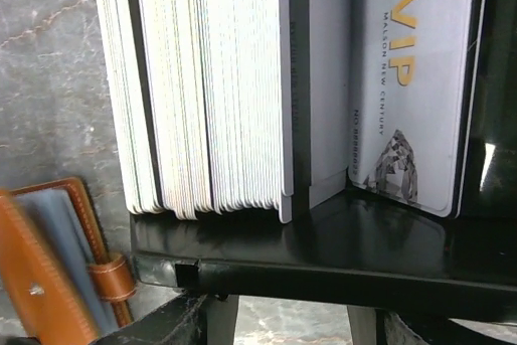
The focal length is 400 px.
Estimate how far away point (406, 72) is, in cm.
11.7
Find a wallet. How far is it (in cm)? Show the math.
Pixel: (69, 288)
Edges: (4, 283), (101, 237)
Apparent size = √((101 − 4)² + (283 − 237)²) = 107 px
Physical size ≈ 5.3 cm
Depth = focal length × physical size ÷ apparent size = 400 × 5.3 ÷ 107 = 19.8 cm
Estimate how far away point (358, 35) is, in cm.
13.2
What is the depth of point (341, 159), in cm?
14.0
